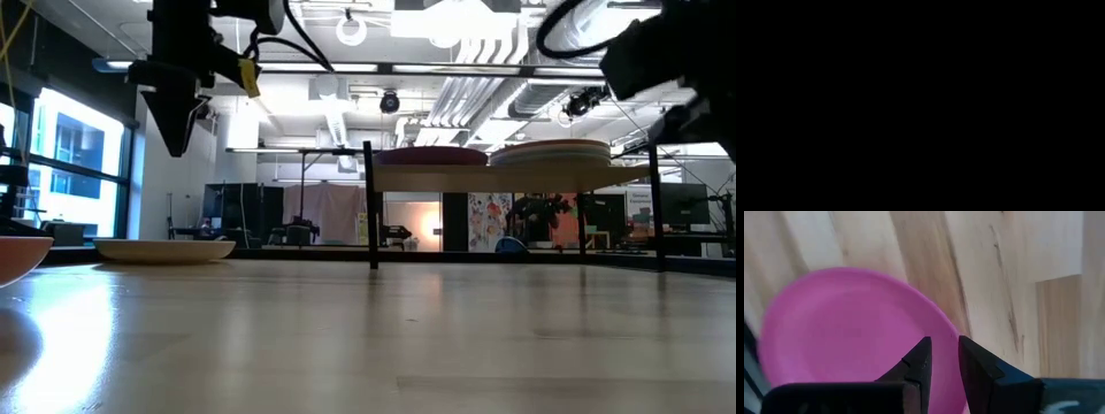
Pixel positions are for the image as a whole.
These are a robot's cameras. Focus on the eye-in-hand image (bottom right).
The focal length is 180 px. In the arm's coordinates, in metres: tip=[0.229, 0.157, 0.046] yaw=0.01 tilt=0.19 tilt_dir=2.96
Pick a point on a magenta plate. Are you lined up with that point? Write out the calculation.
Magenta plate: at (852, 330)
Where the gripper would land: (951, 313)
Offset right in the picture ≈ -0.091 m
Offset up in the picture ≈ -0.018 m
Picture right, in the arm's axes = (cos(yaw), sin(yaw)) = (cos(0.01), sin(0.01)) = (1.000, 0.010)
Picture up, in the arm's axes = (-sin(yaw), cos(yaw)) = (-0.010, 1.000)
Move = offset right * picture right + offset up * picture up = -0.091 * (1.000, 0.010) + (-0.018) * (-0.010, 1.000) = (-0.091, -0.019) m
New position = tip + move = (0.229, 0.157) + (-0.091, -0.019) = (0.138, 0.138) m
Length of the move = sqrt((-0.091)^2 + (-0.019)^2) = 0.093 m
Lined up (within 0.02 m)? 0.093 >= 0.02, so no
